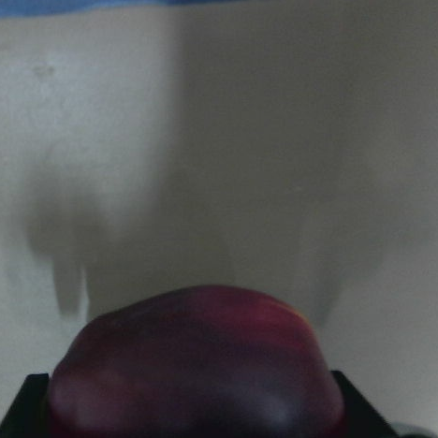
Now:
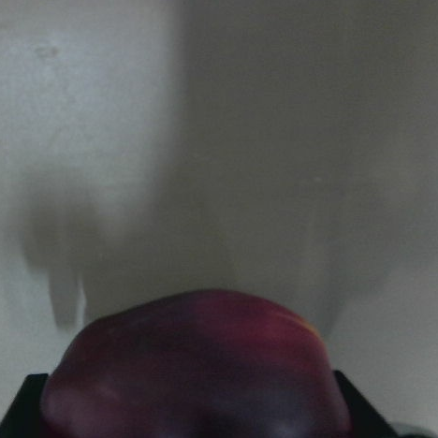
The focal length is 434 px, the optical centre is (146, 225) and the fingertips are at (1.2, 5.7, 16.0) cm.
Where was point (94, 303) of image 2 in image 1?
[96, 302]
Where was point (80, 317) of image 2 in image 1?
[83, 316]
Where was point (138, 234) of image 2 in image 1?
[131, 239]
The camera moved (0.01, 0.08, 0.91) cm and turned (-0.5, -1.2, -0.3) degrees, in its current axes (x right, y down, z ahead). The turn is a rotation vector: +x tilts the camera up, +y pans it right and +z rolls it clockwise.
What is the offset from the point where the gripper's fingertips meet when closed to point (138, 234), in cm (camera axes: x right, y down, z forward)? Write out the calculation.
In image 1: (131, 239)
Lens distortion: small
Without the rotation = (131, 239) rotated by (0.5, 1.2, 0.3) degrees = (140, 235)
Disparity in x = 140 − 138 = 2 px, too small to triangulate
Estimated depth ≈ 14.7 cm
Right of the camera = (x − centre x) × depth / focal length = (138 − 146) × 14.7 / 434 = -0.3 cm
Down from the camera = (y − centre y) × depth / focal length = (234 − 225) × 14.7 / 434 = 0.3 cm
Offset = (right, down, depth) − fingertips = (-0.3, 0.3, 14.7) − (1.2, 5.7, 16.0) = (-1.5, -5.4, -1.3) cm
If I closed now, would that point be between the fingertips? no
